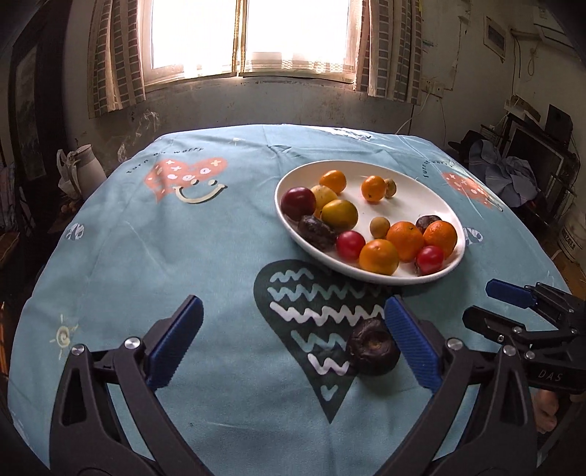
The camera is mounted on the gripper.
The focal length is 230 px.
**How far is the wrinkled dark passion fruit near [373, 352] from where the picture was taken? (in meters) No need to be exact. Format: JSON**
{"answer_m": 0.14}

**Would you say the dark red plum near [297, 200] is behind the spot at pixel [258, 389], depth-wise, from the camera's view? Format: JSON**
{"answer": true}

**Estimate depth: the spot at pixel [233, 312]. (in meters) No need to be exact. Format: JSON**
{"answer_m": 0.18}

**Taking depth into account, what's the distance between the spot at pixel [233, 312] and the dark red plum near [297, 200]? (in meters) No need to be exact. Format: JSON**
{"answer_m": 0.13}

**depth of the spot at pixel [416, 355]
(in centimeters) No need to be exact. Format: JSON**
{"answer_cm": 7}

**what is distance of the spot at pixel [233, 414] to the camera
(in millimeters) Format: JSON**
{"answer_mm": 114}

